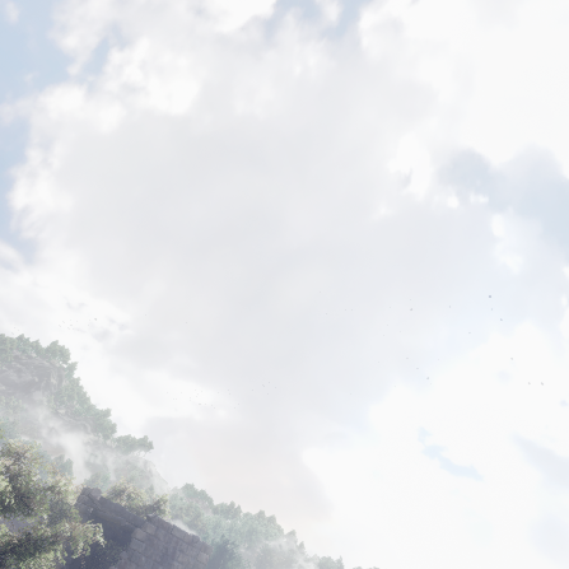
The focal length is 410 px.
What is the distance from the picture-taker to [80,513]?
22.7 metres

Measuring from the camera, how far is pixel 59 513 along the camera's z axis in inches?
1007

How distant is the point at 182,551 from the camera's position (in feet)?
71.4

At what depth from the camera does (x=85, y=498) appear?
2355 centimetres

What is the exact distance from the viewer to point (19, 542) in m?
12.1

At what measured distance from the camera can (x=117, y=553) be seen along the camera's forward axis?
77.2ft

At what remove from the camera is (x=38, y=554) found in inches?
496

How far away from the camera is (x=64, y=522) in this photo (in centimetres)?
1206

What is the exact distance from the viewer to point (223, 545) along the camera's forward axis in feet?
152
